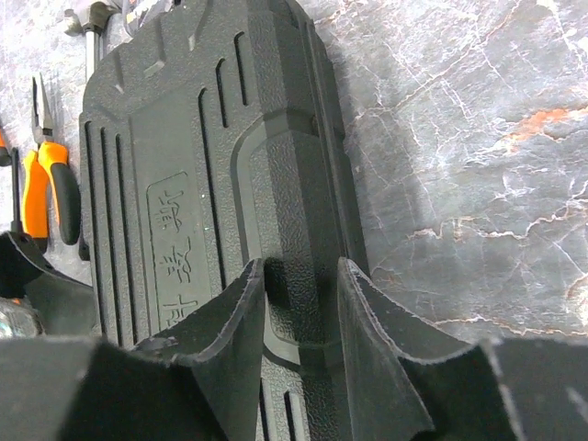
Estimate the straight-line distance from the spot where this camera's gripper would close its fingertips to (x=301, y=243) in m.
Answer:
0.010

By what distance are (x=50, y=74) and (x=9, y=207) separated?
0.464ft

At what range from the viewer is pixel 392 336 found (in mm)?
77

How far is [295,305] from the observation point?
15.0 centimetres

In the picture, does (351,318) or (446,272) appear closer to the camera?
(351,318)

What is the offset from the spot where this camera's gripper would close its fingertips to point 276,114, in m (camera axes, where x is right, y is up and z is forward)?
(-0.011, 0.060, 0.010)

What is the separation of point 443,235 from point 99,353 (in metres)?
0.168

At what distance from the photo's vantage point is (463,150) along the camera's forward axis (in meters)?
0.175

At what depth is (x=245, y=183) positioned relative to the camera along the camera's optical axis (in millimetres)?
164

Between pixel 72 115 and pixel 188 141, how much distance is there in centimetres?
23.1

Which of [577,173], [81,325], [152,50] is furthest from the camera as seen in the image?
[81,325]

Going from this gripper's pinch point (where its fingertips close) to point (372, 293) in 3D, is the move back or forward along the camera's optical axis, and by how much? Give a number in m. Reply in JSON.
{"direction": "back", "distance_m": 0.043}

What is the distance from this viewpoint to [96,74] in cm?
22.0

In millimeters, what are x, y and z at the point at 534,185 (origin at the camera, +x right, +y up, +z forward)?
(99, 15, 159)

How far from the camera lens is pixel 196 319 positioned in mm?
89

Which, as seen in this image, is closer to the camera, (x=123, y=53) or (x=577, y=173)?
(x=577, y=173)

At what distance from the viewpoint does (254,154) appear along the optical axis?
6.36 inches

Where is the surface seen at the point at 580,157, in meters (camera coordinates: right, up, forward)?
(0.112, 0.025, 0.151)

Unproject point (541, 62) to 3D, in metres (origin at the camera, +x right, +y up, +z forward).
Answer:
(0.102, 0.065, 0.159)

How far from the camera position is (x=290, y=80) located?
0.163m

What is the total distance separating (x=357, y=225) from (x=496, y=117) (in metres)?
0.077

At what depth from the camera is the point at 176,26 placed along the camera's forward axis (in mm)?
188

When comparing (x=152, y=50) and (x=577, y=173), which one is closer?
(x=577, y=173)

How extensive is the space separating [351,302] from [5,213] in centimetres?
44.5

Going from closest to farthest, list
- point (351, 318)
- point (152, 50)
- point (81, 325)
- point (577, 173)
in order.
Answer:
point (351, 318) < point (577, 173) < point (152, 50) < point (81, 325)

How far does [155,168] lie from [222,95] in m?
0.051

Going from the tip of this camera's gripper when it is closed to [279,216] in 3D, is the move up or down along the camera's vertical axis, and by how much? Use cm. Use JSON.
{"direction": "up", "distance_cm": 1.9}
